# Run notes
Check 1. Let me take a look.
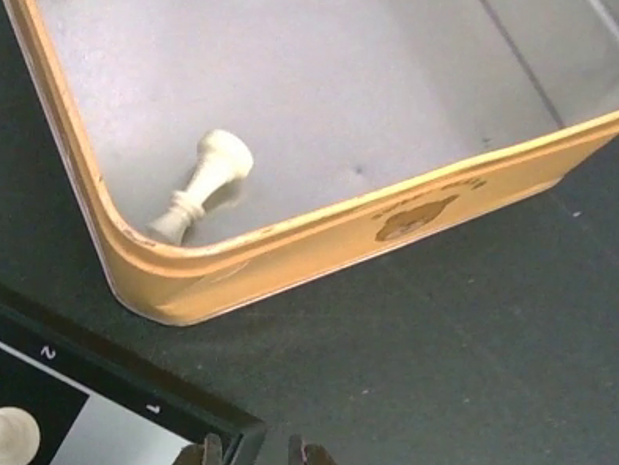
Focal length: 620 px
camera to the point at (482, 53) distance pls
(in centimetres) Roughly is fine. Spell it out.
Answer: Twenty-six centimetres
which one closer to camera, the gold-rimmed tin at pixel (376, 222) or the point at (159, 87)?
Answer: The gold-rimmed tin at pixel (376, 222)
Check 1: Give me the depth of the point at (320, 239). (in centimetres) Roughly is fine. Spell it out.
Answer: Sixteen centimetres
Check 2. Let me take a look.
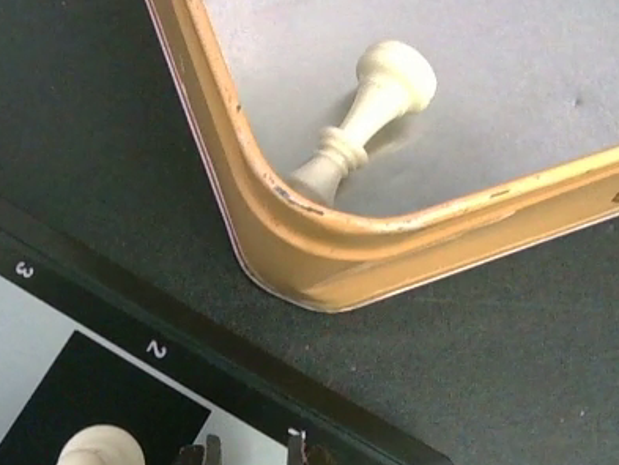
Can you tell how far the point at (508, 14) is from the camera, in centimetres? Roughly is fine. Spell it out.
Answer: Seventeen centimetres
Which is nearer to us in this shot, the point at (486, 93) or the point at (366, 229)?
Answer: The point at (366, 229)
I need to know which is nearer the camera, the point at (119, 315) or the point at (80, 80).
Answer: The point at (119, 315)
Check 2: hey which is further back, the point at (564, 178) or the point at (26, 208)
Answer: The point at (26, 208)
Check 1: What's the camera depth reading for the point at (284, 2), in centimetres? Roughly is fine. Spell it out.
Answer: Twenty-four centimetres
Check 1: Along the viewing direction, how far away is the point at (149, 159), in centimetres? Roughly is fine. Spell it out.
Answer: Twenty centimetres
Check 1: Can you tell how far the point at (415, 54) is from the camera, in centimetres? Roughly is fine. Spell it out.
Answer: Twenty-five centimetres
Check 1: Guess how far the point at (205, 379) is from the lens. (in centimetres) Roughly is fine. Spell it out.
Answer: Eighteen centimetres
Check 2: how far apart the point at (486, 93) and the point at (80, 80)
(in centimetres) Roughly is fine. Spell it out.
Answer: Ten centimetres
